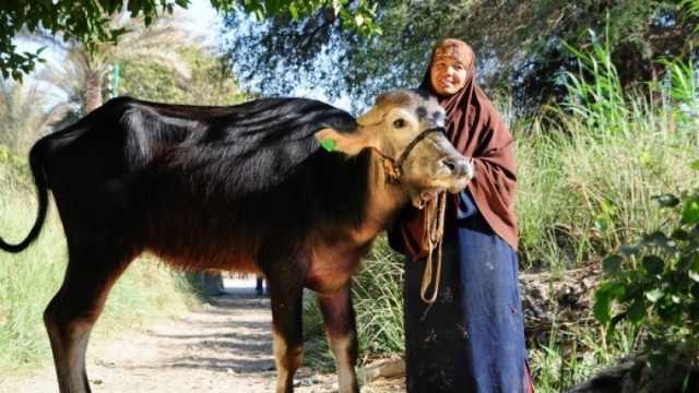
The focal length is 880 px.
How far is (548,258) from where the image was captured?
5914mm

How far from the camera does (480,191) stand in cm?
354

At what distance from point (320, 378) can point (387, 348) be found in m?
0.59

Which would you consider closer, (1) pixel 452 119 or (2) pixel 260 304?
(1) pixel 452 119

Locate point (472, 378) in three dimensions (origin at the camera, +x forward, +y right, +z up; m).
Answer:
(3.56, 0.50, -0.73)

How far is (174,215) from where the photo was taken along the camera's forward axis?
4367mm

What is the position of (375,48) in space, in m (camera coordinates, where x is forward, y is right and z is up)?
(11.15, 0.32, 1.87)

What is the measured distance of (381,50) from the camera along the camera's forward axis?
11.1 metres

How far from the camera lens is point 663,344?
263 centimetres

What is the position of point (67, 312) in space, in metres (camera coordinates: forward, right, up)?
(4.44, -1.42, -0.58)

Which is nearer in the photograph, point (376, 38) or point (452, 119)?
point (452, 119)

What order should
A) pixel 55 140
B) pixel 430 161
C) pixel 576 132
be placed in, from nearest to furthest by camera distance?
pixel 430 161
pixel 55 140
pixel 576 132

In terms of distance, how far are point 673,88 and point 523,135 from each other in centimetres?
171

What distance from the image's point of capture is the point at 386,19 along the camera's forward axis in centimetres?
1078

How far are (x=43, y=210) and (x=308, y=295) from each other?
11.9ft

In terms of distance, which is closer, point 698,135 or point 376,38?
point 698,135

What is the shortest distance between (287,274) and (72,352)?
1.32 meters

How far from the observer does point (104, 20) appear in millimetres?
5574

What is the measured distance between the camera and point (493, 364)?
357cm

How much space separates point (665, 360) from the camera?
2.62 meters

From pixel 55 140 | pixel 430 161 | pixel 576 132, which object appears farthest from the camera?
pixel 576 132

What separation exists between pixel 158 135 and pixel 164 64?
17.4 metres

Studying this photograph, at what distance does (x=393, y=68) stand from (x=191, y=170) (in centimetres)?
707
